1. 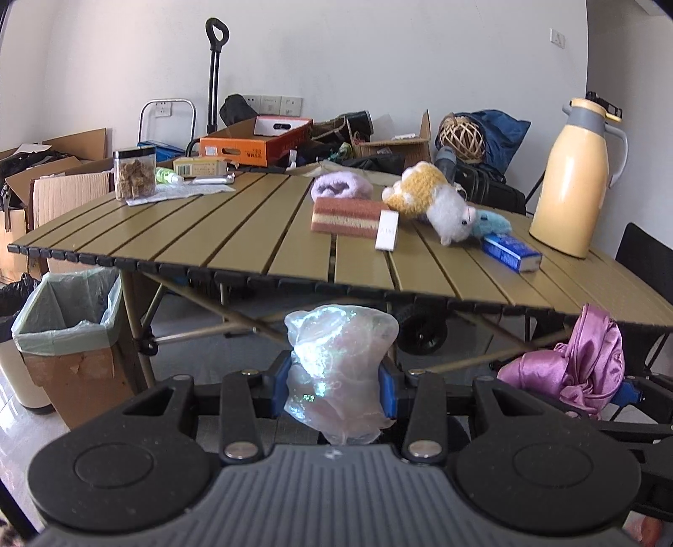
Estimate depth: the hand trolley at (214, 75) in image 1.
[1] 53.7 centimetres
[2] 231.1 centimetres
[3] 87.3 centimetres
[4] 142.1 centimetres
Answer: 3
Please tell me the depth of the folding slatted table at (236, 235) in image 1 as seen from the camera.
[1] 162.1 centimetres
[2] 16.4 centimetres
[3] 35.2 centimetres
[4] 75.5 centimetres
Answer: 3
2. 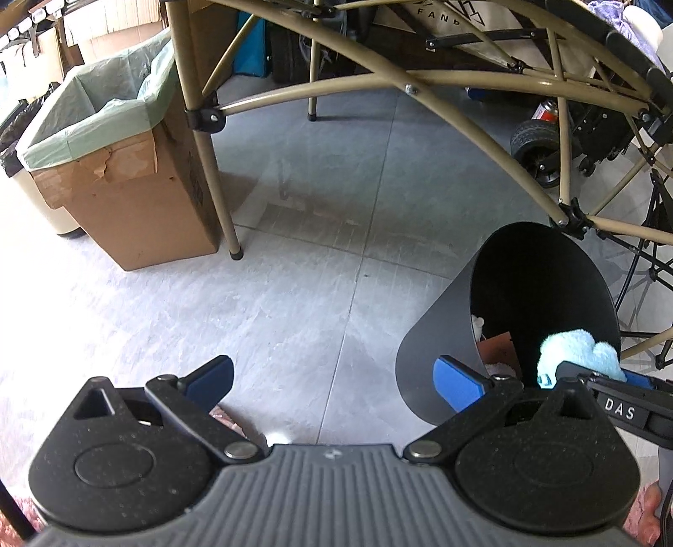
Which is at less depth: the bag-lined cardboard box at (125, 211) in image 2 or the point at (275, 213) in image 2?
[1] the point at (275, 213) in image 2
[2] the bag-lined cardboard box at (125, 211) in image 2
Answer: 2
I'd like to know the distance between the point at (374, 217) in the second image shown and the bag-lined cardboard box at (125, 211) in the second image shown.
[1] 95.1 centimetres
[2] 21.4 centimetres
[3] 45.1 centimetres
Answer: 3
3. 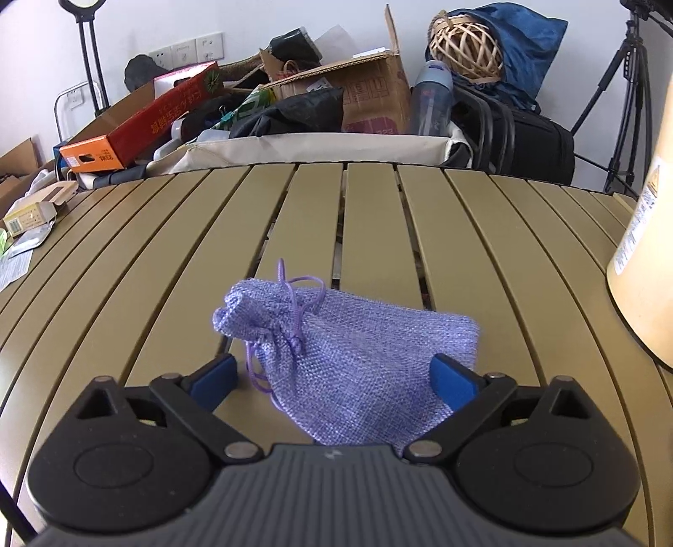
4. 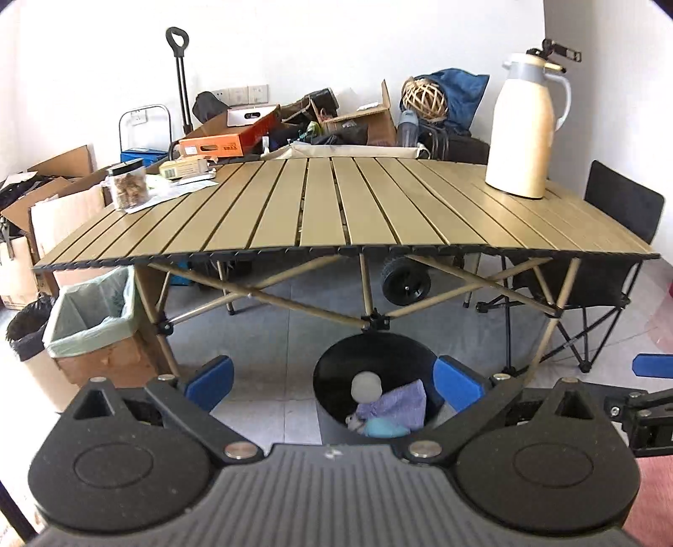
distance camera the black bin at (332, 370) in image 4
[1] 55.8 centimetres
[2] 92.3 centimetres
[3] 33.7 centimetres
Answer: 1
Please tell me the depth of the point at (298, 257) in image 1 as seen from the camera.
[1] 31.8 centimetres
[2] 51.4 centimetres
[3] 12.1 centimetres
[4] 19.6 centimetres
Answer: 1
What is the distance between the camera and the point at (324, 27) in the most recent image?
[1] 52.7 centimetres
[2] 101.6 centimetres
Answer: 2
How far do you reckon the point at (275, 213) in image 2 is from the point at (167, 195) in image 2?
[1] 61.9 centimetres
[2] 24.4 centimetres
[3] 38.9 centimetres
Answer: 2
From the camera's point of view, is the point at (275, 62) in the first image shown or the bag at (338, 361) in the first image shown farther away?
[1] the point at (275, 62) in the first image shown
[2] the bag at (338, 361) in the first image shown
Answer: 1
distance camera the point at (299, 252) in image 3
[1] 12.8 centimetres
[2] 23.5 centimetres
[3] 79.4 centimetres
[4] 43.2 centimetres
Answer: 2
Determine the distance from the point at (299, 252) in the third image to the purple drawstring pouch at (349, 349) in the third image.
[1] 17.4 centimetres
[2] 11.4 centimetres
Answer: 2
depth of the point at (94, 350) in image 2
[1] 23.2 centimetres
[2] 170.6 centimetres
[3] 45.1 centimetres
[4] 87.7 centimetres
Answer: 3
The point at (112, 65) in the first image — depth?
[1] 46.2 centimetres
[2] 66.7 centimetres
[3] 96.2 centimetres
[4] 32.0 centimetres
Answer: 3
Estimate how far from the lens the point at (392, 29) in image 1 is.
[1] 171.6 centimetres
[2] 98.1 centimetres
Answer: 2
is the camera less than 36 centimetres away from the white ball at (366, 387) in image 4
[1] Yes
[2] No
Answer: 2
